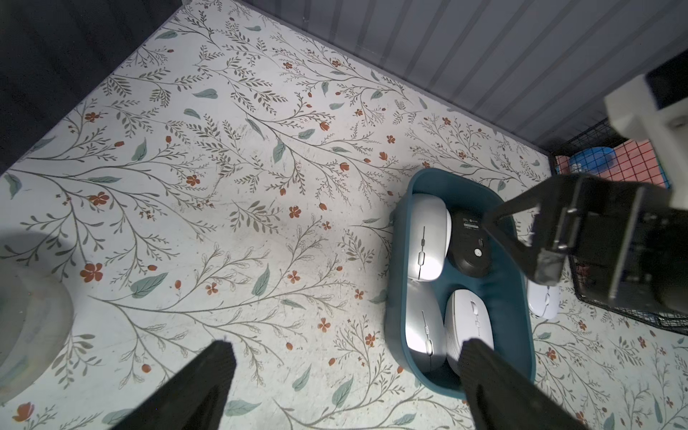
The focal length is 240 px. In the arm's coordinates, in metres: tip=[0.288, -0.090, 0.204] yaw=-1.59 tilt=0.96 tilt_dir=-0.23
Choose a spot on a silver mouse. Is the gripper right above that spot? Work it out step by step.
Silver mouse: pixel (426, 338)
Where the gripper would land: (293, 345)
Offset right in the image ≈ 0.148 m
Offset up in the image ≈ 0.006 m
Image right, in the arm's axes = (cos(yaw), sin(yaw)) = (cos(-1.59), sin(-1.59)) = (-0.019, -1.000)
Image up, in the arm's axes = (-sin(yaw), cos(yaw)) = (1.000, -0.019)
Move = offset right · image right + offset up · image up = 0.148 · (-0.019, -1.000) + 0.006 · (1.000, -0.019) = (0.003, -0.148) m
Target = tip + move = (0.288, -0.090) + (0.003, -0.148) = (0.291, -0.238) m
Length of the move = √(0.003² + (-0.148)²) = 0.148 m
Lined up (within 0.02 m)? 0.148 ≥ 0.02, so no
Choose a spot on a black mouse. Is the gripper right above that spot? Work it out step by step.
Black mouse: pixel (469, 254)
Where the gripper would land: (293, 345)
Offset right in the image ≈ 0.227 m
Offset up in the image ≈ 0.102 m
Image right, in the arm's axes = (cos(yaw), sin(yaw)) = (cos(-1.59), sin(-1.59)) = (-0.019, -1.000)
Image up, in the arm's axes = (-sin(yaw), cos(yaw)) = (1.000, -0.019)
Move = offset right · image right + offset up · image up = 0.227 · (-0.019, -1.000) + 0.102 · (1.000, -0.019) = (0.098, -0.229) m
Target = tip + move = (0.288, -0.090) + (0.098, -0.229) = (0.386, -0.319) m
Length of the move = √(0.098² + (-0.229)²) = 0.249 m
Lined up (within 0.02 m)? 0.249 ≥ 0.02, so no
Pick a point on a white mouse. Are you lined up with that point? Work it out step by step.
White mouse: pixel (431, 218)
Where the gripper would land: (293, 345)
Offset right in the image ≈ 0.154 m
Offset up in the image ≈ 0.133 m
Image right, in the arm's axes = (cos(yaw), sin(yaw)) = (cos(-1.59), sin(-1.59)) = (-0.019, -1.000)
Image up, in the arm's axes = (-sin(yaw), cos(yaw)) = (1.000, -0.019)
Move = offset right · image right + offset up · image up = 0.154 · (-0.019, -1.000) + 0.133 · (1.000, -0.019) = (0.130, -0.157) m
Target = tip + move = (0.288, -0.090) + (0.130, -0.157) = (0.418, -0.247) m
Length of the move = √(0.130² + (-0.157)²) = 0.204 m
Lined up (within 0.02 m)? 0.204 ≥ 0.02, so no
